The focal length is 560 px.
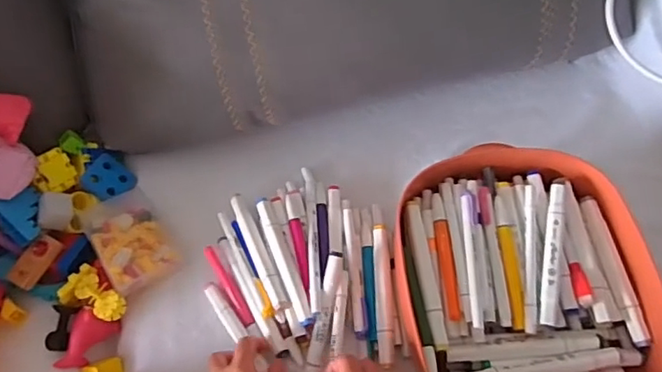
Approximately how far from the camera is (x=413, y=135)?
0.691 meters

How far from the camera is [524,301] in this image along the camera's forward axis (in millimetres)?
540

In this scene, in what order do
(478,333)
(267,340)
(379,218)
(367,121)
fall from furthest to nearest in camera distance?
1. (367,121)
2. (379,218)
3. (267,340)
4. (478,333)

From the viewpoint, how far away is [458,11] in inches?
23.42

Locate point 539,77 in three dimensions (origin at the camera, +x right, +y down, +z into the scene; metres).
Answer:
(0.267, -0.140, 0.730)

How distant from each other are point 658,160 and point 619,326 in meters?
0.214

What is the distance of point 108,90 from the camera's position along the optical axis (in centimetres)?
64.1

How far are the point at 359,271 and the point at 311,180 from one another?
12.7cm

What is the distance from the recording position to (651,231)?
65.3 centimetres

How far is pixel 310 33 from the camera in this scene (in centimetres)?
59.2

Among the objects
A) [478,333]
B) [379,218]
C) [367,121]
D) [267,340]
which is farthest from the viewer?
[367,121]

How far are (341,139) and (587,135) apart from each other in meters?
0.292

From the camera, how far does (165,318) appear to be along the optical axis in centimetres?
60.1

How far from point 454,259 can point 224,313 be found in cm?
24.7

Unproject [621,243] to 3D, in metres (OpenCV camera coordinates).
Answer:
(0.280, 0.056, 0.553)

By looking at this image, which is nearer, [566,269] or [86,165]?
[566,269]

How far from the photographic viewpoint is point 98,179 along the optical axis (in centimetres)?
65.2

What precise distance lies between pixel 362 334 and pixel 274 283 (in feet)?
0.342

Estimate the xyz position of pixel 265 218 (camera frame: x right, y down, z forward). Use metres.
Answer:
(-0.073, 0.036, 0.618)

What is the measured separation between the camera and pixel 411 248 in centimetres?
55.7

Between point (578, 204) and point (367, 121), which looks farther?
point (367, 121)

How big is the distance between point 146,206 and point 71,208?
8.3cm
